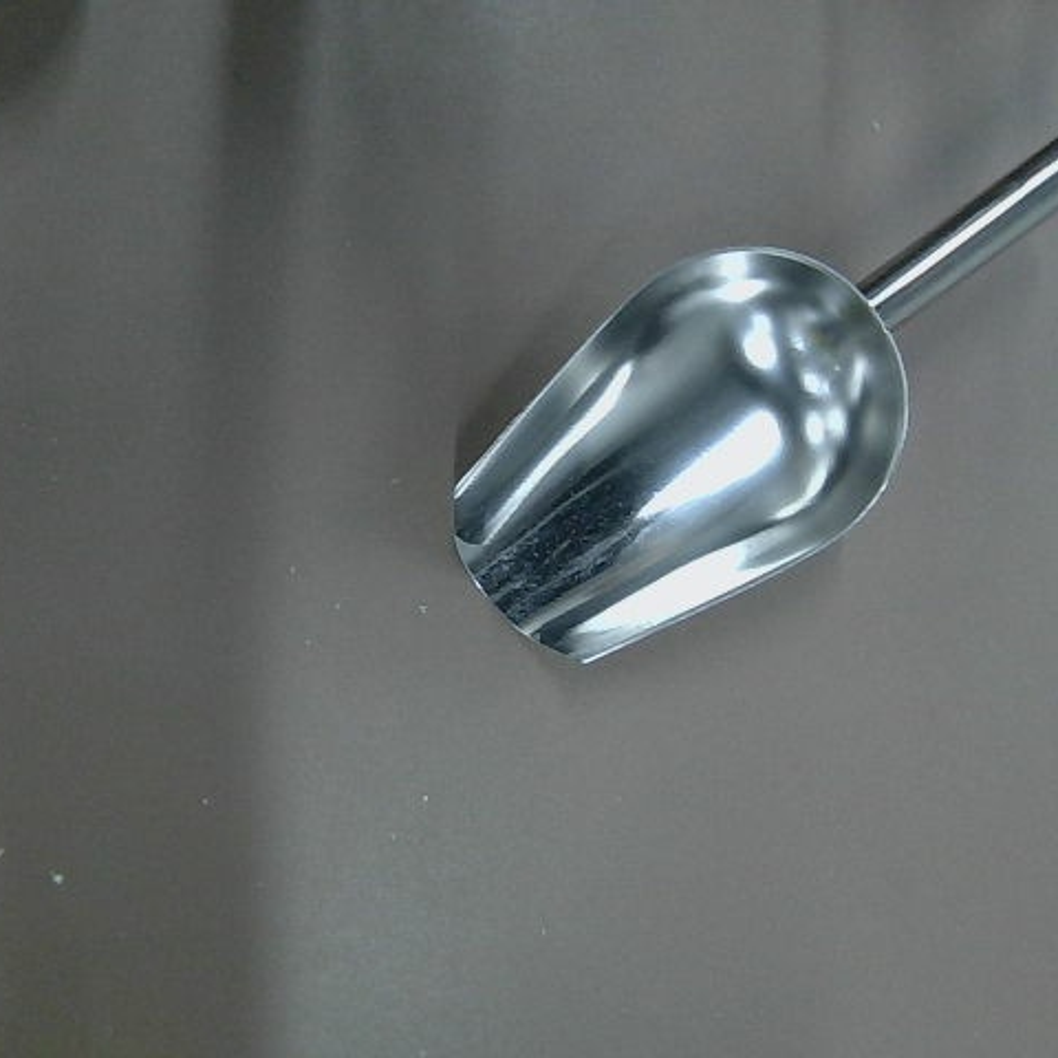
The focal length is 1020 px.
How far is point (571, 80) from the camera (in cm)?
33.6
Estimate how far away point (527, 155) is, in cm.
33.4
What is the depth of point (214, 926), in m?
0.329
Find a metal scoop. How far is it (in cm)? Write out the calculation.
Location: (717, 435)
Endpoints: (704, 254), (899, 449)
Span in pixels = √((899 − 704)² + (449 − 254)²) = 276 px
Physical span ≈ 8.6 cm
Depth = focal length × physical span / span in pixels = 1020 × 8.6 / 276 = 31.8 cm
